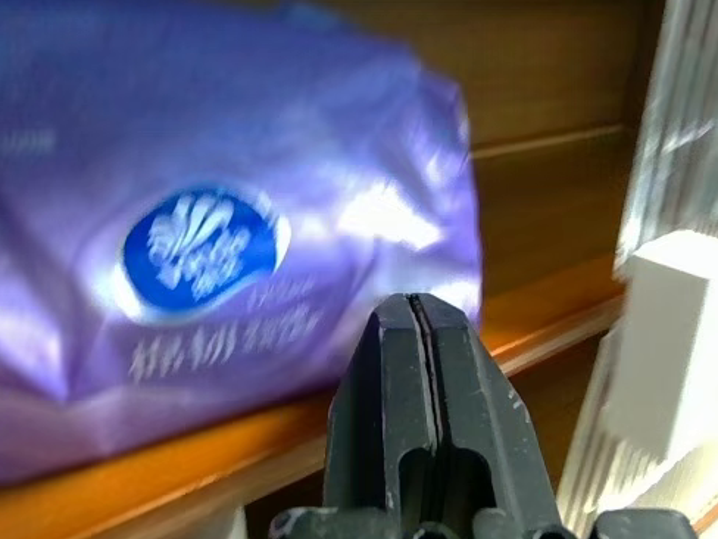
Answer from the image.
Question: How much distance lies between the point at (87, 261) and the point at (292, 352), point to point in cm? Roughly is fine. Number only.
Answer: 4

Question: Can you see whether the point at (292, 352) or the point at (452, 386) is farther from the camera?
Answer: point at (292, 352)

Question: How far away does the point at (84, 526) sit from the point where this was shot in cm? Roughly is fine. Number only.
Answer: 11

Question: The point at (68, 466) is how far from the camera in cm? Roughly is fine. Number only.
Answer: 11

Question: How far away from the viewer does the point at (87, 261) sit in cm? Roughly is fine. Number only.
Answer: 10

Question: Camera distance of the point at (87, 307) in cm? Roughly is fine. Number only.
Answer: 10

